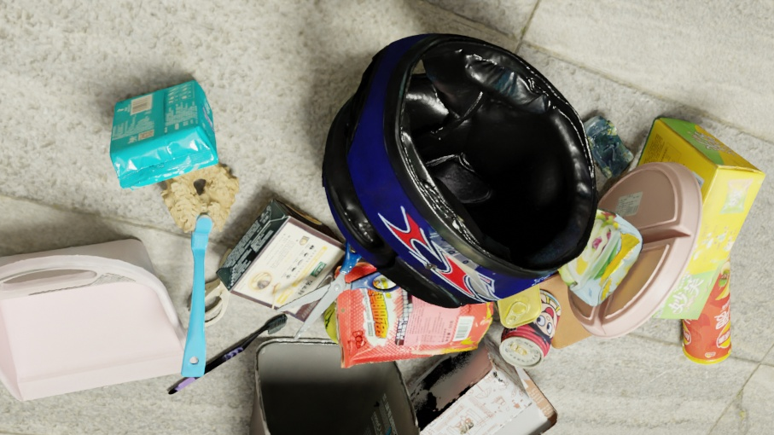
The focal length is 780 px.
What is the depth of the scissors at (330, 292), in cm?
91.3
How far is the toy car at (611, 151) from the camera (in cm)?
97.5
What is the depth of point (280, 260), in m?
0.894
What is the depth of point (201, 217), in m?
0.841
